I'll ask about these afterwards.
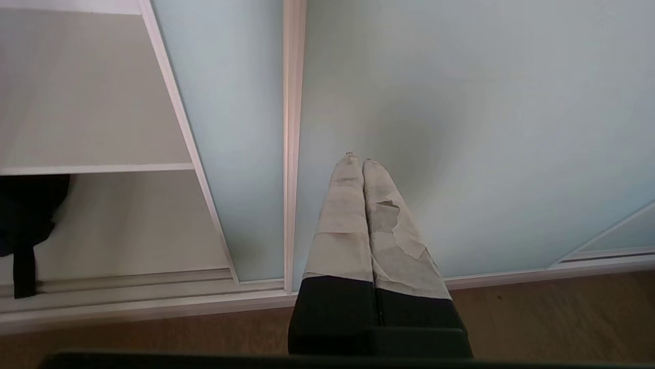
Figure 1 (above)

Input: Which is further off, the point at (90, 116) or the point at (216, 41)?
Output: point at (90, 116)
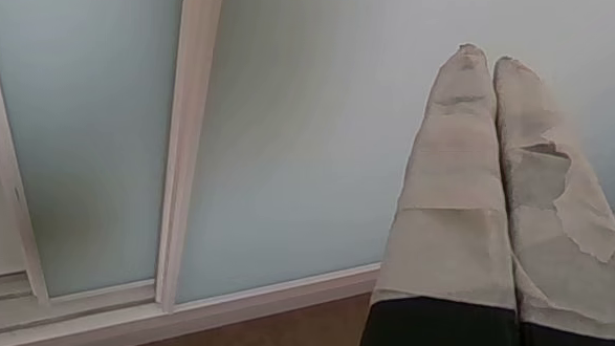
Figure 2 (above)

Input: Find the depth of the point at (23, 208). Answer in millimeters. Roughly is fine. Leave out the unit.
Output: 641
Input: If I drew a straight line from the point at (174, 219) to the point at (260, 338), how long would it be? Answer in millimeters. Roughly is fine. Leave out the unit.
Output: 395
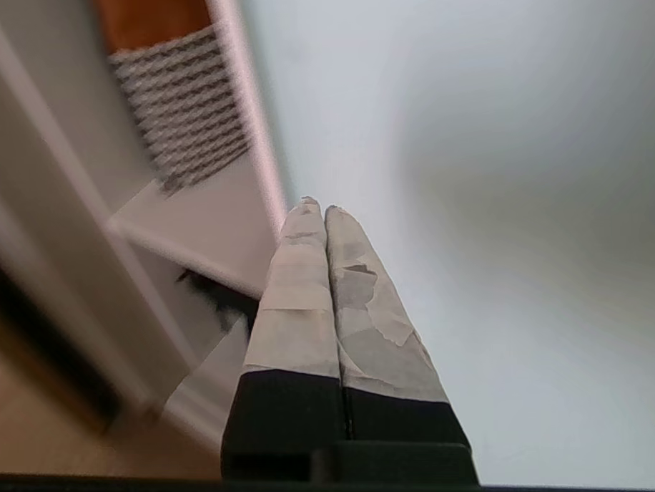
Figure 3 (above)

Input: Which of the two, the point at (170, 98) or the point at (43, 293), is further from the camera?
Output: point at (43, 293)
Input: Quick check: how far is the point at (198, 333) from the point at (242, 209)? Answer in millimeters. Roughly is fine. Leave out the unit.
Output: 415
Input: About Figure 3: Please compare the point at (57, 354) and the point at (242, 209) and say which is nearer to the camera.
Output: point at (242, 209)
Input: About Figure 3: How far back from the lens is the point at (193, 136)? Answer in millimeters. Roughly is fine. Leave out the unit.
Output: 646
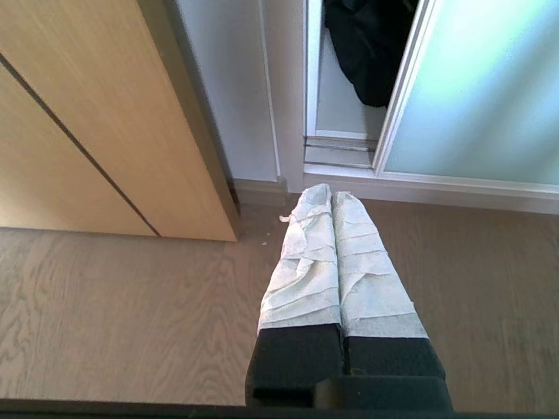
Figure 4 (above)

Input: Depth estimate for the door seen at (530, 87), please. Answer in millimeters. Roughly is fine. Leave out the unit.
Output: 504
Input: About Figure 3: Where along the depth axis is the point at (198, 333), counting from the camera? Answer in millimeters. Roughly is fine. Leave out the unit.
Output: 950
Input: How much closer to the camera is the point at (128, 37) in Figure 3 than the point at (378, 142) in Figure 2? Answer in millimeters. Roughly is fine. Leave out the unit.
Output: 168
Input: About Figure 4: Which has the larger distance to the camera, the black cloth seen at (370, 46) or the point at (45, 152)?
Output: black cloth seen at (370, 46)
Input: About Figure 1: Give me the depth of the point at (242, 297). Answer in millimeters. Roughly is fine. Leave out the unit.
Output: 910
